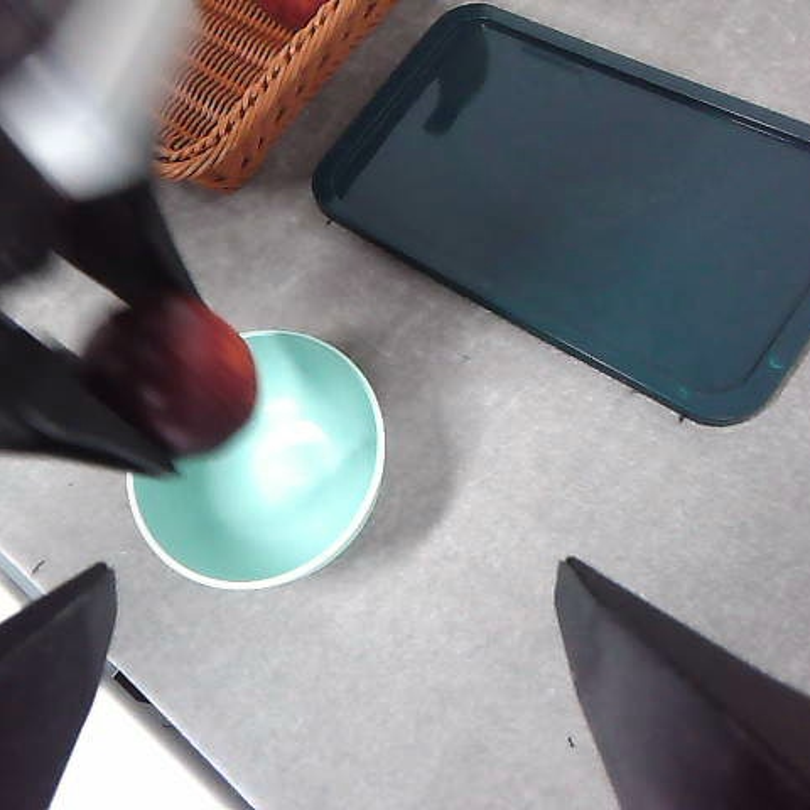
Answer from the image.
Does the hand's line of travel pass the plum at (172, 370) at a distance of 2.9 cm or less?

No.

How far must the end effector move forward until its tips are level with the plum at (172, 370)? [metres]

0.11 m.

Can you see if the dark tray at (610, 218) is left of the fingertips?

No.

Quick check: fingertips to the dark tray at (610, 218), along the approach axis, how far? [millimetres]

295 mm.

